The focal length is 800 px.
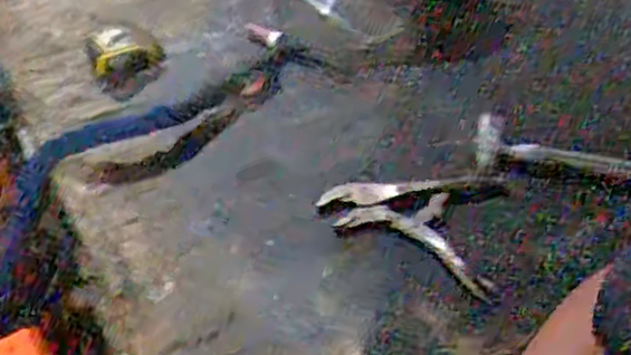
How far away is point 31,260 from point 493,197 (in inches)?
37.82

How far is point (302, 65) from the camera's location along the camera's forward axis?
1.047 m

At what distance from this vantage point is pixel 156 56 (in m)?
1.025

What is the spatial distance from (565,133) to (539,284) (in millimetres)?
203

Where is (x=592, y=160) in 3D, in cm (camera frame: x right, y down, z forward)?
(32.6, -2.0, 94.5)

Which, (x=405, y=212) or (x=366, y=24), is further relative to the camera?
(x=366, y=24)

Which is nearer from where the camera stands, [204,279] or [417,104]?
[204,279]

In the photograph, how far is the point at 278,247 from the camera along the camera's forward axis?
86.5 cm

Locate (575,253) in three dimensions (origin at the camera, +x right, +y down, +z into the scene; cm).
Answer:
(27.7, 8.1, 85.6)

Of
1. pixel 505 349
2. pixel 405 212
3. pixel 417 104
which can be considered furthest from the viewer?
pixel 417 104

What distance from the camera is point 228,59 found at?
103.7 cm

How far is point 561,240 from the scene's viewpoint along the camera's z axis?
2.856 ft

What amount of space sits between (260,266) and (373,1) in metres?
0.402

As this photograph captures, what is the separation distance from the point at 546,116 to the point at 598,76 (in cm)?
7.7

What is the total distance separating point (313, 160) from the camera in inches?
41.13

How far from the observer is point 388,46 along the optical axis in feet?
3.388

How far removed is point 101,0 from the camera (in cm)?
115.7

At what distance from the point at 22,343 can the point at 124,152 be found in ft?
0.939

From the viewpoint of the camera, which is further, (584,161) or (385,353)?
(584,161)

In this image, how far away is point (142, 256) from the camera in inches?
33.69

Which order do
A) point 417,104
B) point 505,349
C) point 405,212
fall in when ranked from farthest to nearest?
point 417,104 > point 405,212 > point 505,349

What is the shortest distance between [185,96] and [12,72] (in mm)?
219

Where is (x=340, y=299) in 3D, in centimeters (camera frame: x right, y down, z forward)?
(2.5, 12.7, 83.1)
